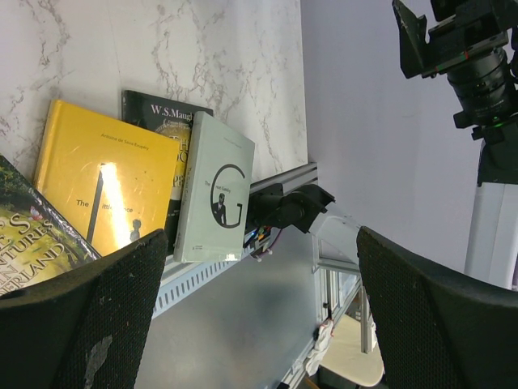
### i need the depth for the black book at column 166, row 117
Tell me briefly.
Approximately 16.8 inches.

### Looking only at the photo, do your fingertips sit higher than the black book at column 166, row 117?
No.

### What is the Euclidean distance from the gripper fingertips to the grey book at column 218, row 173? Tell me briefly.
13.9 inches from the fingertips.

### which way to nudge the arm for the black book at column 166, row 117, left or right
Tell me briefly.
Left, judging by the image.

